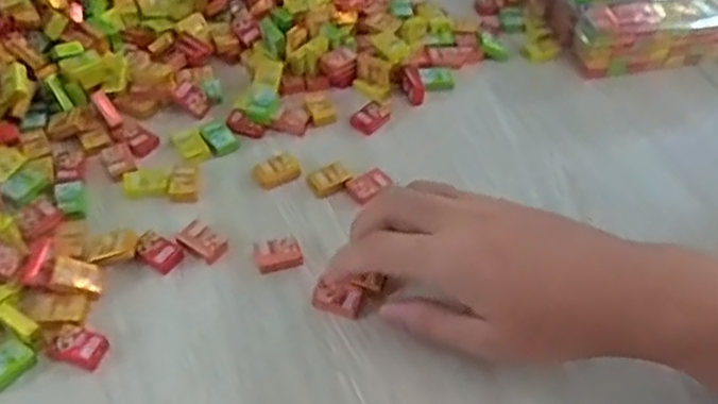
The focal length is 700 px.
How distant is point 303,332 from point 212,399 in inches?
2.28

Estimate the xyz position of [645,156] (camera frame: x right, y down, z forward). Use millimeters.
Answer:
(203, -32, 494)

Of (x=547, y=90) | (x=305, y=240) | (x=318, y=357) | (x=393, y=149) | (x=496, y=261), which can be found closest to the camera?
(x=496, y=261)

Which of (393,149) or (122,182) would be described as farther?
(393,149)

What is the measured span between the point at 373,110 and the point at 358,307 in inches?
6.56

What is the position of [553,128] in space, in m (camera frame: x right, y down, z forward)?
(0.141, -0.053, 0.505)

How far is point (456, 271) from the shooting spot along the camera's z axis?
325mm

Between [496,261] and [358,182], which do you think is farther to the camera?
[358,182]

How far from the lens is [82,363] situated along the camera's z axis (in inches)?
13.63

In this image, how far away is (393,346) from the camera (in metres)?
0.366

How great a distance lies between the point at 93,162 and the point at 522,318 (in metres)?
0.282

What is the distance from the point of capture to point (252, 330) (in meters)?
0.371

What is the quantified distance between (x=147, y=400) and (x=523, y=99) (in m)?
0.346

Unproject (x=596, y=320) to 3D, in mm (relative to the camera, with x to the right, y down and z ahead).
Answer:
(109, 54, 320)

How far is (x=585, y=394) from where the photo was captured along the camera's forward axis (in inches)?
13.89

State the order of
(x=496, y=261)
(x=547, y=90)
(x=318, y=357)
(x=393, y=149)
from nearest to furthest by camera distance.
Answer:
(x=496, y=261) → (x=318, y=357) → (x=393, y=149) → (x=547, y=90)

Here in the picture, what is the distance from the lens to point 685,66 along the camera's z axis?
1.884ft

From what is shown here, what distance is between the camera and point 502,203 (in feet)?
1.143

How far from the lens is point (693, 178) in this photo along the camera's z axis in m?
0.496

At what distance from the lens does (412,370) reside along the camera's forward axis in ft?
1.175

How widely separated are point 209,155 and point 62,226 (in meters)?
0.102

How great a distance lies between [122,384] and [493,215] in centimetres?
20.1

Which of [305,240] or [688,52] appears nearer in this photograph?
[305,240]
